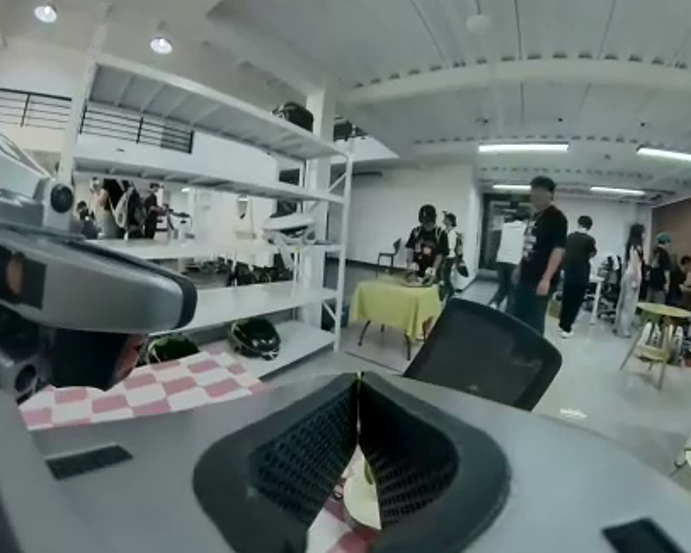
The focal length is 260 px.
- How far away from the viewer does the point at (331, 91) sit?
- 2.43 m
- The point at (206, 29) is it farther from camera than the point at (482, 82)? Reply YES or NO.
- NO
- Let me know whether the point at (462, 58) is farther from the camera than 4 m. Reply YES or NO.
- NO
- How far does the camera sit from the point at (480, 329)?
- 0.69 m
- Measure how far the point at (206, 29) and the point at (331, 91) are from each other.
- 1.46 m
